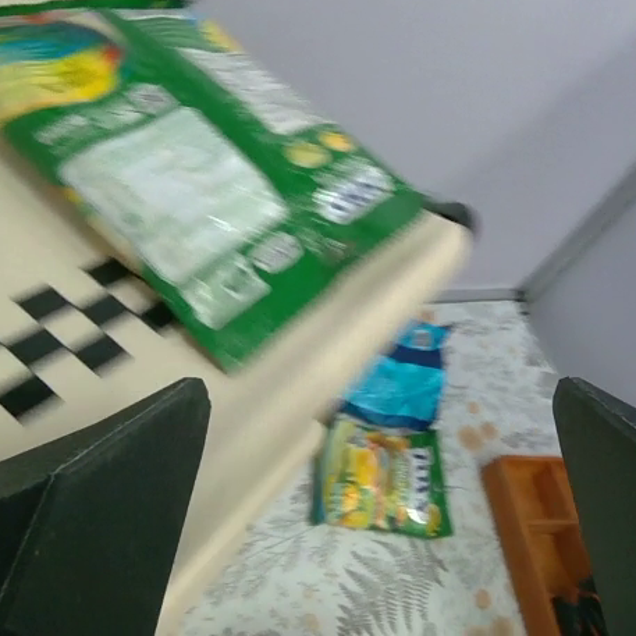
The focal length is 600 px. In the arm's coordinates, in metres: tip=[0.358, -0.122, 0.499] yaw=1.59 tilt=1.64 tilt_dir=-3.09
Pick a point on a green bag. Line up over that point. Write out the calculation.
Green bag: at (240, 201)
Spot straight below the gripper: (307, 476)
Gap right in the image ≈ -0.044 m
Gap up in the image ≈ 0.093 m
Image right, in the arm's axes = (cos(yaw), sin(yaw)) = (cos(1.59), sin(1.59)) = (-0.019, 1.000)
Image up, in the arm's axes = (-sin(yaw), cos(yaw)) = (-1.000, -0.019)
Move = gap right * image right + gap up * image up = -0.044 * (-0.019, 1.000) + 0.093 * (-1.000, -0.019) = (-0.092, -0.046) m
Target = tip + move = (0.358, -0.122) + (-0.092, -0.046) = (0.266, -0.168) m
Length of the move = sqrt((-0.092)^2 + (-0.046)^2) = 0.103 m
Lined up before the move (within 0.02 m)? 0.103 >= 0.02, so no
